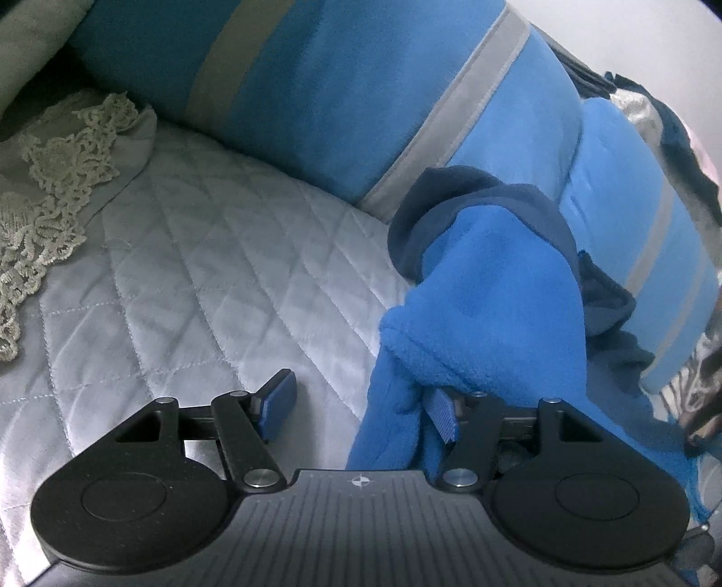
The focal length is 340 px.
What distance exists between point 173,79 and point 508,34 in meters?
0.346

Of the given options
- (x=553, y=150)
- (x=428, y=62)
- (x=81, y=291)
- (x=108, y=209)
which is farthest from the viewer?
(x=553, y=150)

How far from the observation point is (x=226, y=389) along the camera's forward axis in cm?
14.5

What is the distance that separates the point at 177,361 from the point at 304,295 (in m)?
0.097

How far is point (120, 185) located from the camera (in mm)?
187

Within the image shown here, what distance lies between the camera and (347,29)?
0.229m

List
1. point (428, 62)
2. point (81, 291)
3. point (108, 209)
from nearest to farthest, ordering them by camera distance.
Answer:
point (81, 291)
point (108, 209)
point (428, 62)

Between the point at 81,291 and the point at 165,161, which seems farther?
the point at 165,161

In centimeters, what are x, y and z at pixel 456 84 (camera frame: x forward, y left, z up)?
(26.9, -9.5, 21.5)

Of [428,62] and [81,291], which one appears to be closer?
[81,291]

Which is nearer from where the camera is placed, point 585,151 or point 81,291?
point 81,291

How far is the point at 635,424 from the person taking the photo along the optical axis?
271 mm

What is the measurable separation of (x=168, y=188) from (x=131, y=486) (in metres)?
0.228

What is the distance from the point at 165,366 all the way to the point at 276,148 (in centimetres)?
23.7

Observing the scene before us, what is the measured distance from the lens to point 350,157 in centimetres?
29.6

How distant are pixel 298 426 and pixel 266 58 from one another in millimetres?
291

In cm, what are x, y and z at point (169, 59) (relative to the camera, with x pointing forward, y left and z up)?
(21.1, 17.0, 22.4)

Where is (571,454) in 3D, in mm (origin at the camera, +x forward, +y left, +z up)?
(62, -49, -34)

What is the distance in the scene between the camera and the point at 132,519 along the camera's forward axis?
4.2 centimetres

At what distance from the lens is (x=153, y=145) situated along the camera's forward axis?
0.771 ft

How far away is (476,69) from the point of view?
0.265 metres

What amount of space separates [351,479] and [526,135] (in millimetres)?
376

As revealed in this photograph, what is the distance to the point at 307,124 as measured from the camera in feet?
0.905
